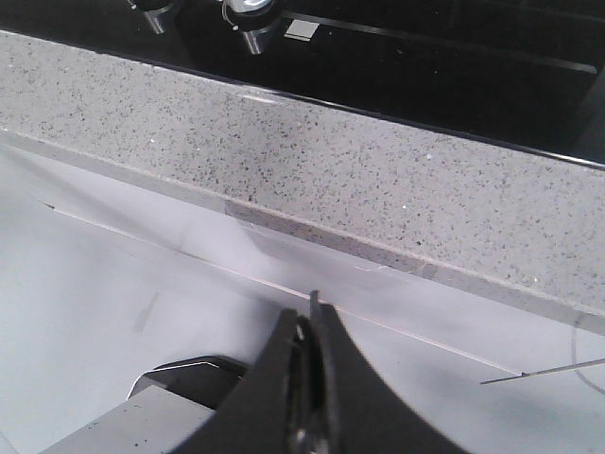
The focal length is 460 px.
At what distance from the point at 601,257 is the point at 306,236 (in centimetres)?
17.2

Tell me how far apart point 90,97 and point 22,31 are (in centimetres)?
10.5

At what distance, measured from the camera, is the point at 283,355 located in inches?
3.55

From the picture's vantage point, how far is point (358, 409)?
0.071 meters

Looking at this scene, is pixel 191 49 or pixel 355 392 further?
pixel 191 49

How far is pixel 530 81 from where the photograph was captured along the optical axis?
306 millimetres

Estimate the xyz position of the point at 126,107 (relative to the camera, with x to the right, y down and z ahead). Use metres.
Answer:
(-0.132, -0.083, 0.356)

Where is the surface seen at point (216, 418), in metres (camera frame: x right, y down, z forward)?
(-0.012, 0.030, 0.070)

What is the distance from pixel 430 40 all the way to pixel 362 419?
0.315 meters

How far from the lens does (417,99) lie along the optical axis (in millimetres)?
315

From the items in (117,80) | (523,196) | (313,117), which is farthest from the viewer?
(117,80)

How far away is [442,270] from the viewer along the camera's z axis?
11.07 inches

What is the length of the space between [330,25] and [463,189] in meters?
0.160

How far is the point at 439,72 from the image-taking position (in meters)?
0.320

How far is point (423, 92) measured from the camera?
31.6cm

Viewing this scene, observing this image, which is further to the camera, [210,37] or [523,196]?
[210,37]

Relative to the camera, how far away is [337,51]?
339 mm

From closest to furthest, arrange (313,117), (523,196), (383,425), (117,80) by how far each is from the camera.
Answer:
(383,425) → (523,196) → (313,117) → (117,80)

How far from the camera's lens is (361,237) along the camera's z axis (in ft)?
0.952

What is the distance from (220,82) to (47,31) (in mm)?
170

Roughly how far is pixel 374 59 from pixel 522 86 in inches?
3.90

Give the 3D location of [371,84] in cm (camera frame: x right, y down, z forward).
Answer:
(5.0, -9.1, 32.5)

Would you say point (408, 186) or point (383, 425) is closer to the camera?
point (383, 425)
